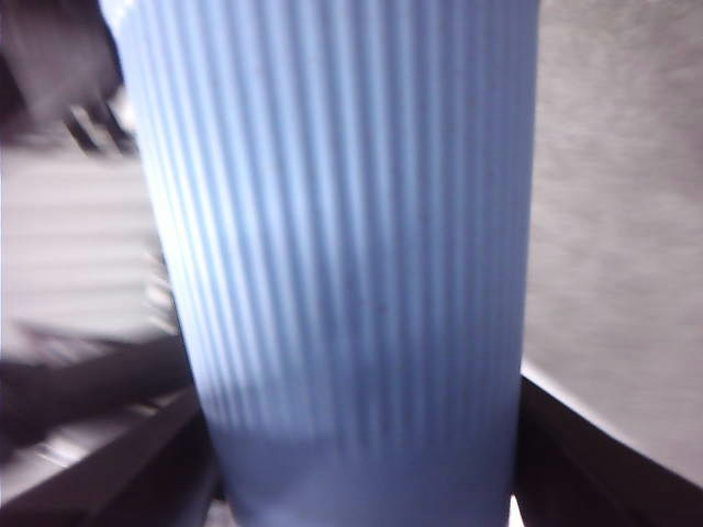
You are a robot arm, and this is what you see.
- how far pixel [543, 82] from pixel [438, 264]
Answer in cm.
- roughly 25.6 cm
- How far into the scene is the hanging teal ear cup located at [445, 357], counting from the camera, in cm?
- I can't tell, because I don't see any hanging teal ear cup.
